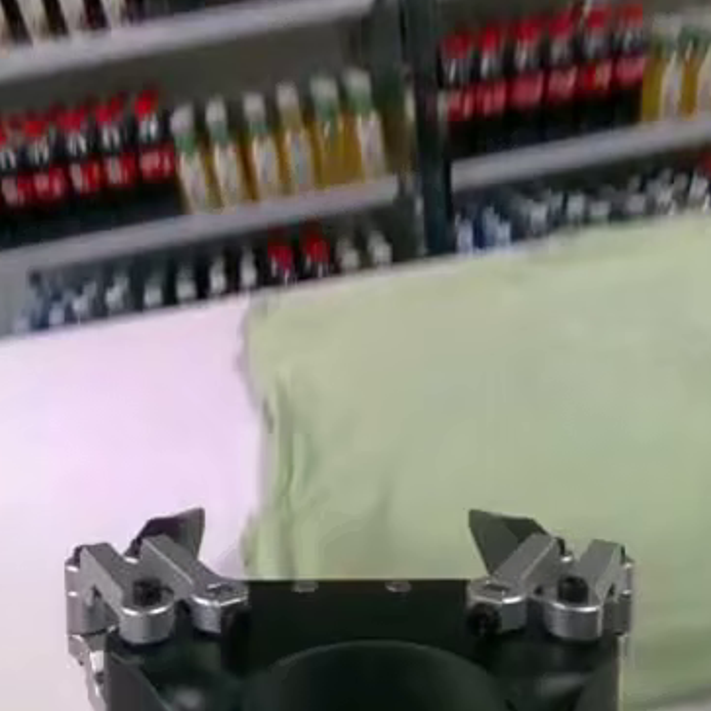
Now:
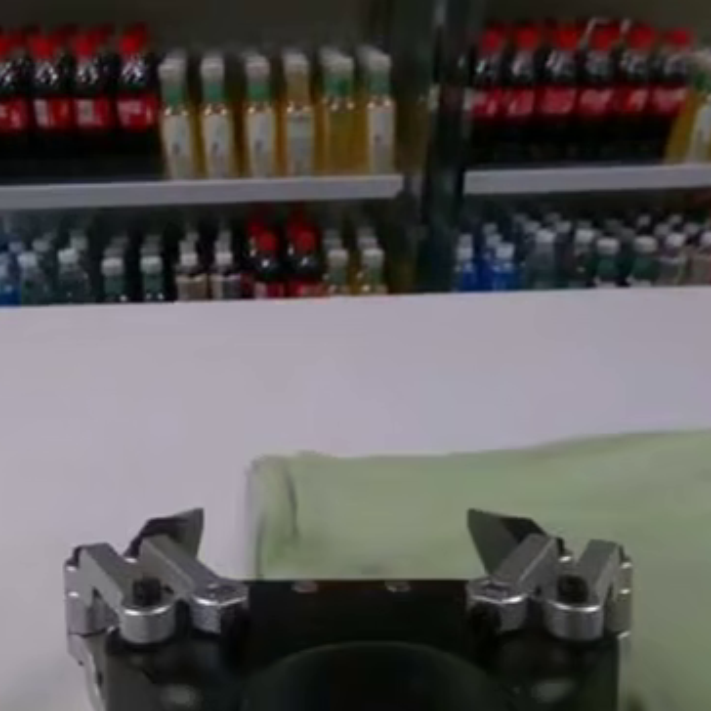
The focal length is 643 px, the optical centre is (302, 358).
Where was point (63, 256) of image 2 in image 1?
[110, 296]
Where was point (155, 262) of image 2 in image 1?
[189, 289]
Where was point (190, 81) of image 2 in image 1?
[198, 127]
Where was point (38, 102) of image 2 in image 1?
[73, 169]
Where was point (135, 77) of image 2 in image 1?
[151, 132]
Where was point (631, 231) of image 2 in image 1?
[622, 192]
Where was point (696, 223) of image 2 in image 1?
[685, 176]
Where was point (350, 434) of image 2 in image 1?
[337, 372]
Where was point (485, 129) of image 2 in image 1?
[463, 126]
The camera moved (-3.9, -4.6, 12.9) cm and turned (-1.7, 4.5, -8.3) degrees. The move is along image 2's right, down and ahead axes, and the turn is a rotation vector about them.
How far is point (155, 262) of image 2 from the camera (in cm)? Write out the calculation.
In image 1: (189, 289)
Lens distortion: small
Corrected for the turn = (189, 289) rotated by (1.7, -4.5, 8.3) degrees = (149, 249)
Disparity in y = 249 - 262 = -13 px
Pixels from centre = 249 - 358 = -109 px
Depth = (focal length * move down - pixels from centre * move ahead) / disparity = (643 * (-4.6) - (-109) * 12.9) / (-13) = (-2957.8 - (-1406.1)) / (-13) = -1551.7 / (-13) = 119.4 cm
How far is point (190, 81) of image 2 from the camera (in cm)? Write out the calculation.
In image 1: (198, 127)
Lens distortion: small
Corrected for the turn = (198, 127) rotated by (1.7, -4.5, 8.3) degrees = (181, 85)
Disparity in x = 181 - 190 = -9 px, too small to triangulate
Estimated depth ~ 112.2 cm
